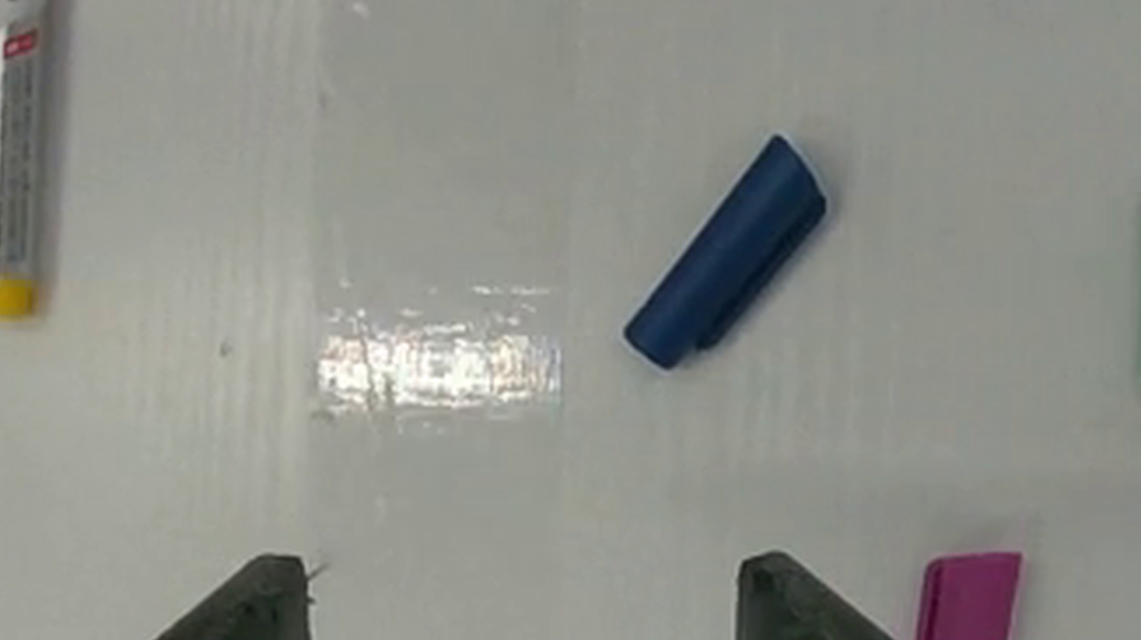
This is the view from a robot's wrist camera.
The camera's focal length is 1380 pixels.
If the robot visits the purple cap near (971, 592) first and then the blue cap near (775, 201), which way does it travel between them, right or left?
[A] right
[B] left
=> B
If paint floods the photo upward from the bottom, does the blue cap near (775, 201) stay clear of it longer than the purple cap near (971, 592)?
[A] yes
[B] no
=> A
If you walked around to the far side and faced the camera, would the blue cap near (775, 201) be on your right or left relative to the purple cap near (971, 592)?
[A] right
[B] left
=> A
